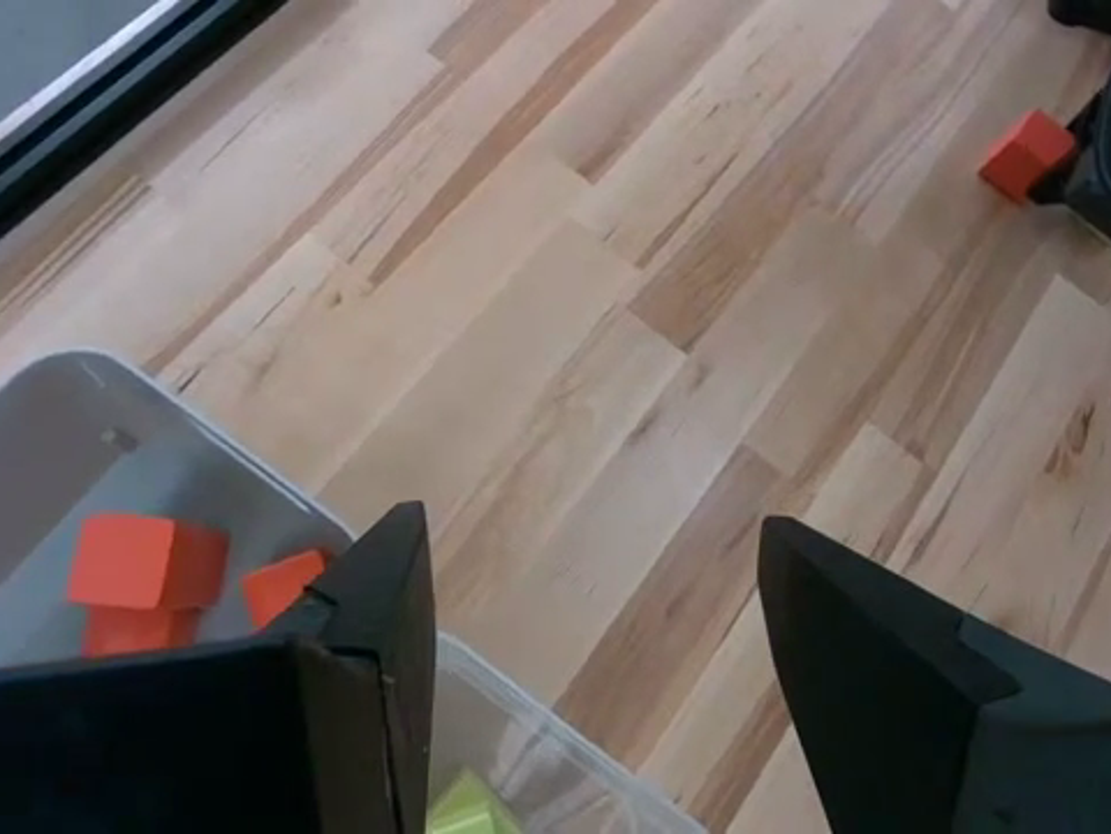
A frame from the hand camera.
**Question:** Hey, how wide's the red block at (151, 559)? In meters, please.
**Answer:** 0.030 meters.

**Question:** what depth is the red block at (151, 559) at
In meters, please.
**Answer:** 0.255 meters.

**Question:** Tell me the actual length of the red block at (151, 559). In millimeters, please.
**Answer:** 55 millimeters.

